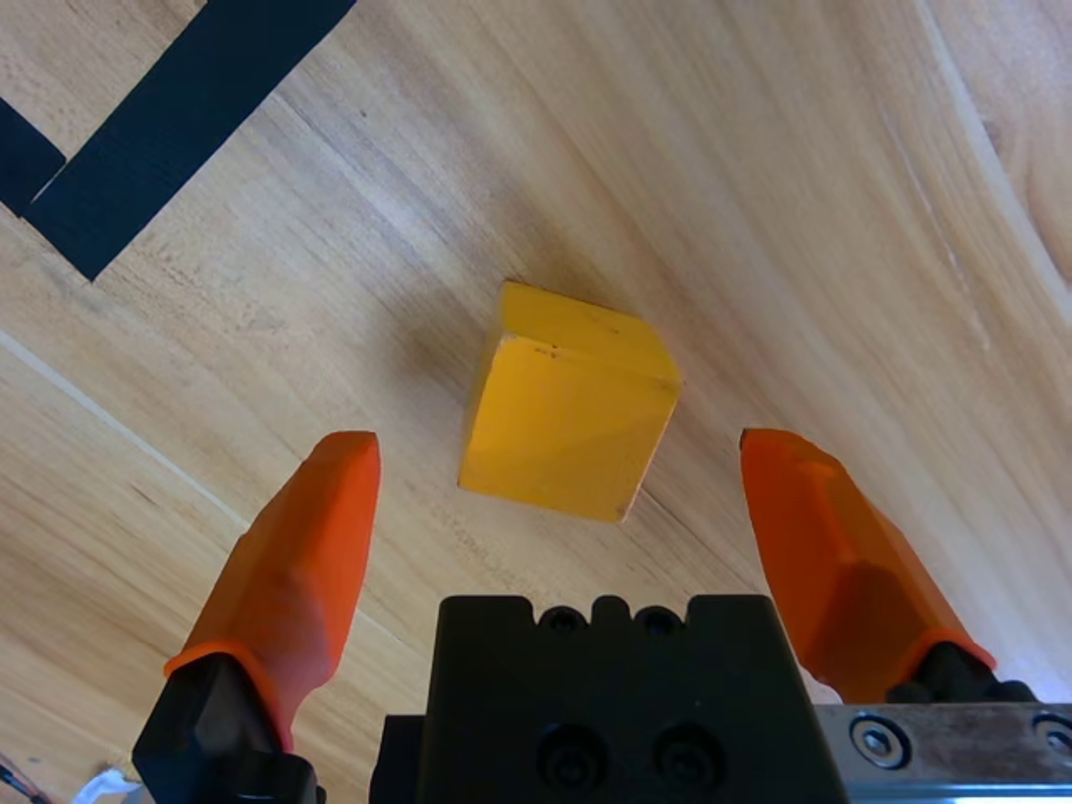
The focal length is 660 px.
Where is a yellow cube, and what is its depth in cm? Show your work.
Position in the image: (568, 401)
Edge pixels: (477, 381), (663, 433)
Apparent size = √((663 − 477)² + (433 − 381)²) = 193 px
Real size ≈ 4.1 cm
Depth = focal length × real size ÷ apparent size = 660 × 4.1 ÷ 193 = 14.0 cm
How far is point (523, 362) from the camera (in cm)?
13.3
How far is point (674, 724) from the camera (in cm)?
6.7
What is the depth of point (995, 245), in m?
0.17
